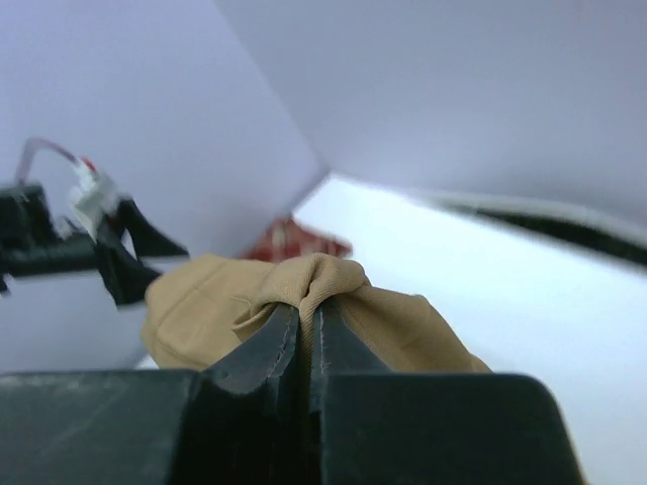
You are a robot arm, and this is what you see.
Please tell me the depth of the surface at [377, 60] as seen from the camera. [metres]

0.621 metres.

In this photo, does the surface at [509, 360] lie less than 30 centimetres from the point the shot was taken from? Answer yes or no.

No.

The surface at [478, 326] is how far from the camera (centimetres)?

60.9 centimetres.

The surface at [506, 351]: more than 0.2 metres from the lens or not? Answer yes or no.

Yes.

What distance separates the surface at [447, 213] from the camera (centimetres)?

80.9 centimetres.

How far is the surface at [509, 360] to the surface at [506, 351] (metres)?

0.015 metres.

